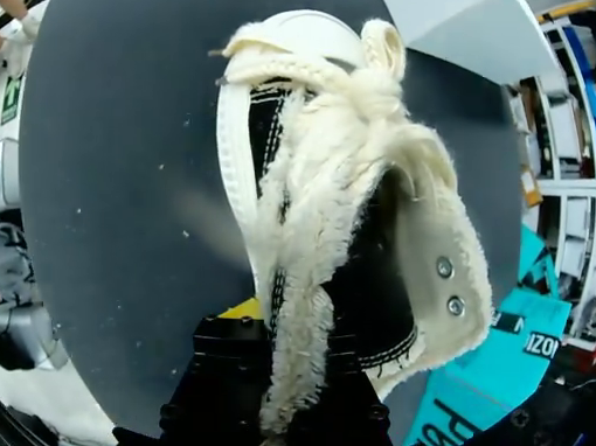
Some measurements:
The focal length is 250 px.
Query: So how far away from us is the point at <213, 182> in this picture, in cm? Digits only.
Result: 14.6
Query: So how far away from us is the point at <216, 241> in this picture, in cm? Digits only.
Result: 15.1
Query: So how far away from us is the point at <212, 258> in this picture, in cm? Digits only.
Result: 15.1
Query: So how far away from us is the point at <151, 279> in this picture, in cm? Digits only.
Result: 13.7
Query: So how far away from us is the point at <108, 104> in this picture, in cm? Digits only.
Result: 11.4
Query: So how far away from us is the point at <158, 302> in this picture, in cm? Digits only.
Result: 14.0
